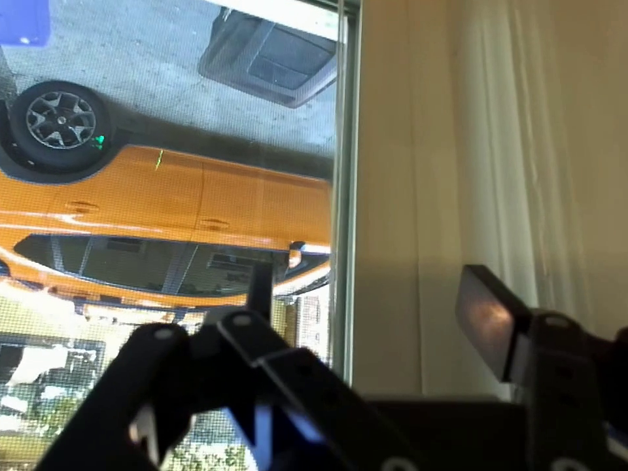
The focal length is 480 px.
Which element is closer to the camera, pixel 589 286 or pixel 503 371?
pixel 503 371

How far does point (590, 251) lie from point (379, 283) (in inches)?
3.77

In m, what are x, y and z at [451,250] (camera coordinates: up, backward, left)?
(-0.008, -0.256, -0.071)

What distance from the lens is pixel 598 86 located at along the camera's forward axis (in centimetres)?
26.8

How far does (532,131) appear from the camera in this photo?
9.75 inches

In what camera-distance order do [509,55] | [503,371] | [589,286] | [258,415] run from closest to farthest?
[258,415], [503,371], [589,286], [509,55]

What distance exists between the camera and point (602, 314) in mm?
221

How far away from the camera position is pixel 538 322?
0.127 metres

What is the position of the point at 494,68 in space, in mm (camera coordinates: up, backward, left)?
(91, -270, -97)

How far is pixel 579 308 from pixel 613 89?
13.0cm

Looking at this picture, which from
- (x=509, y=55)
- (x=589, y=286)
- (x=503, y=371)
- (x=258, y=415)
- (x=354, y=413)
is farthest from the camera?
(x=509, y=55)

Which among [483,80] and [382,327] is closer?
[382,327]

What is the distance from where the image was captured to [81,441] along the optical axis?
3.12 inches

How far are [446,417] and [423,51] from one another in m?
0.255

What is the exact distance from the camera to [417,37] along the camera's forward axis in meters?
0.300

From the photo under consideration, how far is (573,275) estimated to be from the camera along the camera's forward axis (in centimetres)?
22.3

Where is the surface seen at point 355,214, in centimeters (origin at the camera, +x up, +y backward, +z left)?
(1.1, -24.8, -2.1)

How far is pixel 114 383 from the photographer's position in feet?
0.307

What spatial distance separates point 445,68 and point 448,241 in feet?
0.368

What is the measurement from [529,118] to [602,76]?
5.8 cm

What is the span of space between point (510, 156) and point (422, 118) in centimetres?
5.6

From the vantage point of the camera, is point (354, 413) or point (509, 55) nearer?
point (354, 413)

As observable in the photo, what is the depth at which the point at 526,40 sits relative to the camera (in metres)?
0.267
